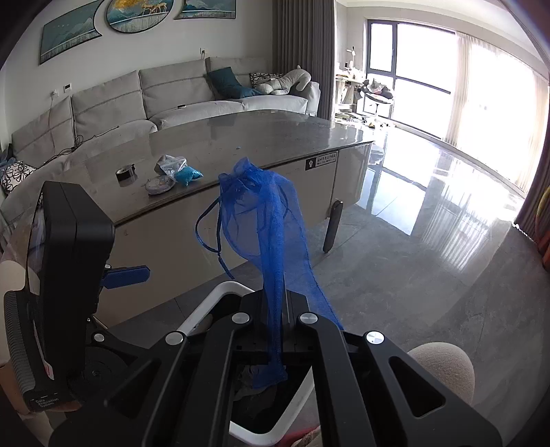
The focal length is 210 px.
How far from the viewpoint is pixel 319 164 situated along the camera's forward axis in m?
0.491

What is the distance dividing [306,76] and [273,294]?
2.338 meters

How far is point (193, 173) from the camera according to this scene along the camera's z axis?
12.76 inches

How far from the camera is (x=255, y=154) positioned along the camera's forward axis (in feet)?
1.423

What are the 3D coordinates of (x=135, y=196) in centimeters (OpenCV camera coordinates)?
(-24.6, -5.3, 31.4)

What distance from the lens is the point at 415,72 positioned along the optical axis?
223.8 centimetres

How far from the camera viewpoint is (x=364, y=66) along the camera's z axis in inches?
111.90

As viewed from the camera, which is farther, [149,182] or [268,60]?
[268,60]

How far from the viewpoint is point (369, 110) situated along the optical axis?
307.3cm

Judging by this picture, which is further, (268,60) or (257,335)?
(268,60)

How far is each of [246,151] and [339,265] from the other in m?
0.500

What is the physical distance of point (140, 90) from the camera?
1340 mm

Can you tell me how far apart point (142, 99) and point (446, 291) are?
2451 millimetres

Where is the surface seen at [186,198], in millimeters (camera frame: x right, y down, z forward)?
(-145, -45, 326)

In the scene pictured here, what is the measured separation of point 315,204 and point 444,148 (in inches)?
139.68

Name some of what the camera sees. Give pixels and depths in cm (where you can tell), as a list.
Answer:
- blue mesh drawstring bag (271, 220)
- bin (213, 303): 30.1 cm
- grey sofa (179, 100): 157.7 cm

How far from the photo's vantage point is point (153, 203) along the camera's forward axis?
0.295 meters

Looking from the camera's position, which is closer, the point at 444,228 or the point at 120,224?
the point at 120,224
